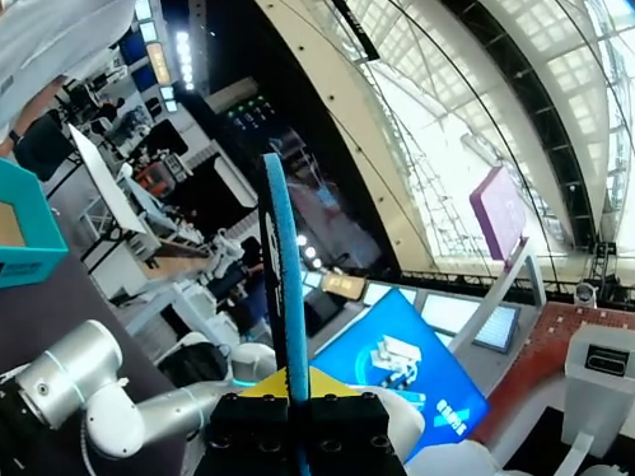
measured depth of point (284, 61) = 598.5 centimetres.
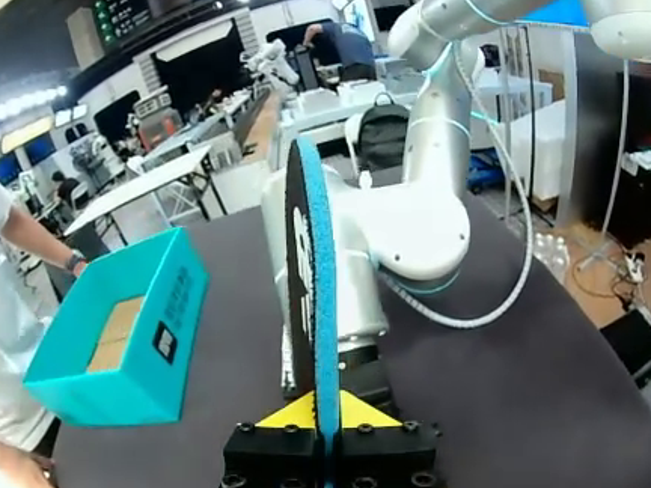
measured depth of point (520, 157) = 164.9 centimetres.
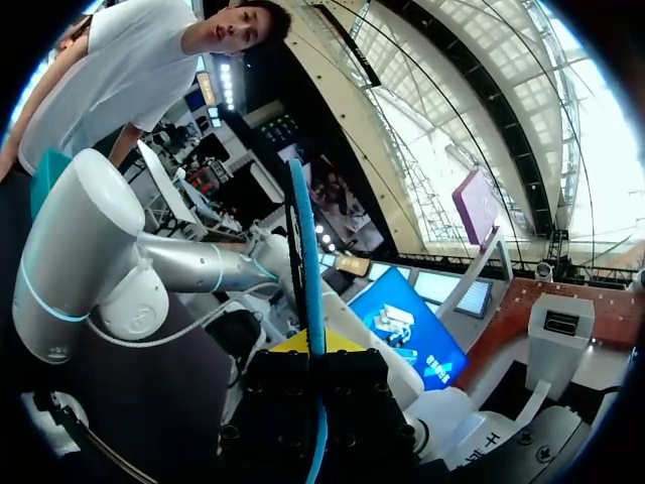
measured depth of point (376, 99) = 516.0 centimetres.
